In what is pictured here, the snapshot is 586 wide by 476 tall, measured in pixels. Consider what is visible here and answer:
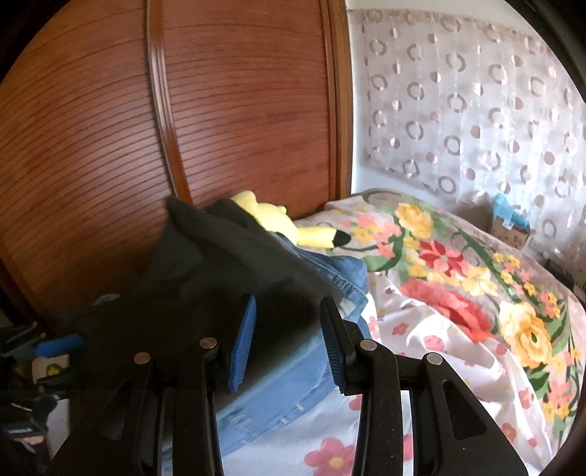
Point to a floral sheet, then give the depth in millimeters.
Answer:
(458,286), 585 millimeters

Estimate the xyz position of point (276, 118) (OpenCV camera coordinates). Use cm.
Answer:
(-3.8, -44.0, 71.2)

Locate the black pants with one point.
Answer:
[220, 264]

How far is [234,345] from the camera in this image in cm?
8.0

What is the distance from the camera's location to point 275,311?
0.439ft

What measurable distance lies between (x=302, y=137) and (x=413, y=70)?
3.967ft

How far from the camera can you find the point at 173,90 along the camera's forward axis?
0.452m

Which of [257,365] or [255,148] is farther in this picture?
[255,148]

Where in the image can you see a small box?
[508,227]

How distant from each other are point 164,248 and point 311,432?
0.710 ft

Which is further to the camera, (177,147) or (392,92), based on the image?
(392,92)

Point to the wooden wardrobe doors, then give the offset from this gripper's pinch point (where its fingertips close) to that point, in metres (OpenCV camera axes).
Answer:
[220, 121], offset (-0.203, -0.404, 0.462)

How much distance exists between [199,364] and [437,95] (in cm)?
181.6

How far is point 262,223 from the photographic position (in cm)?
54.7

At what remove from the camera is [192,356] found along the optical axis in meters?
0.073

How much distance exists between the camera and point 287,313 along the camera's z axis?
0.133 meters

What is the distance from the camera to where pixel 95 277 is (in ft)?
1.733

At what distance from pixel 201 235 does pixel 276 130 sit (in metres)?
0.697

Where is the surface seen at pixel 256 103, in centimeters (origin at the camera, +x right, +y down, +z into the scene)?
(-10.2, -46.0, 63.7)

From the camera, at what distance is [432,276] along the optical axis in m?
0.642
